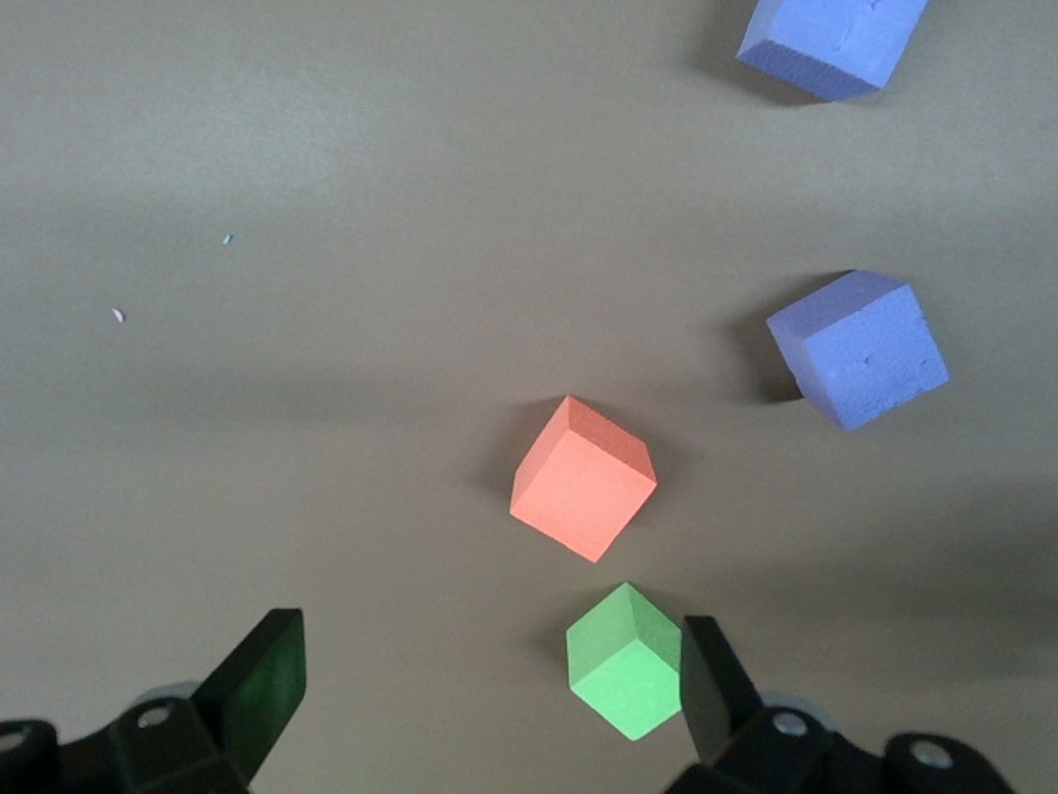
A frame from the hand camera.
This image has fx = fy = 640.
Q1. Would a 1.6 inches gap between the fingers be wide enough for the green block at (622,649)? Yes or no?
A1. no

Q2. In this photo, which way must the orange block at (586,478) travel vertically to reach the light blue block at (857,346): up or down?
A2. up

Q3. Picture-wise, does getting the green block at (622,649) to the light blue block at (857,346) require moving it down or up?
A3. up

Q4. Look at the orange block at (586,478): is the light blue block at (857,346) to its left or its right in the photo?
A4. right

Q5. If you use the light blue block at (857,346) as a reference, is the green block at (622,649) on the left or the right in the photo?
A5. left

